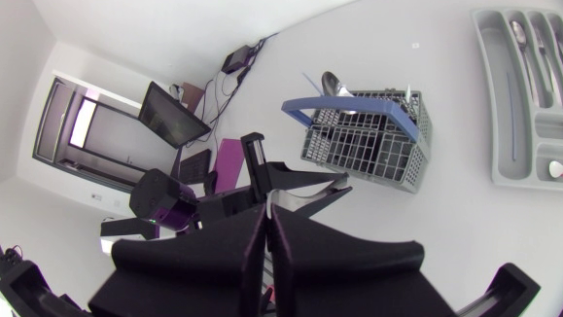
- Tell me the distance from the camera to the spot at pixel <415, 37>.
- Looks like 0.417 m.
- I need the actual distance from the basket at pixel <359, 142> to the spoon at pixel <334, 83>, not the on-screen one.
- Around 0.106 m, point to point.
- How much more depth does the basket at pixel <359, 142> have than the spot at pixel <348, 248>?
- The basket at pixel <359, 142> is 0.294 m farther back.
